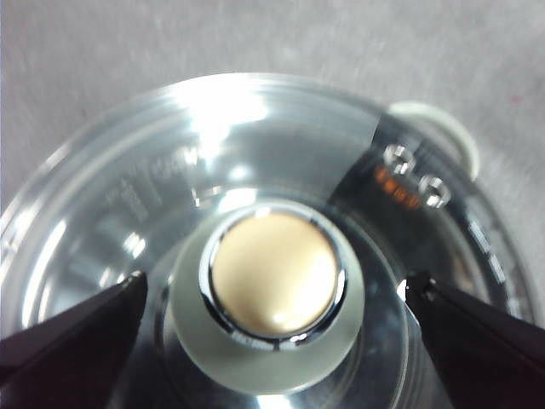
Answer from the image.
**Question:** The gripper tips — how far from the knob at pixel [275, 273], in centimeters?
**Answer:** About 1.6 centimeters

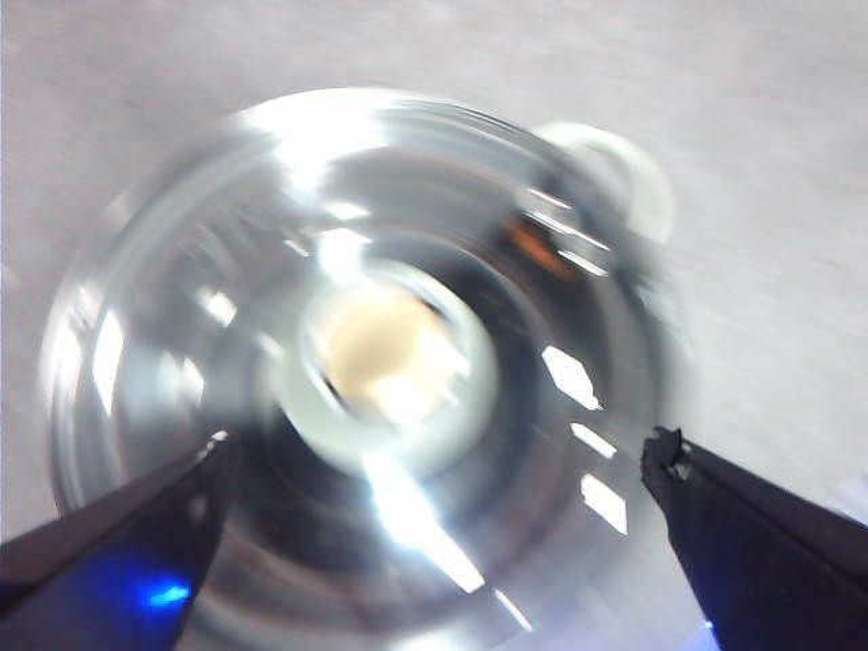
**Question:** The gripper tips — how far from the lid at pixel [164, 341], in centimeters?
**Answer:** About 17.5 centimeters

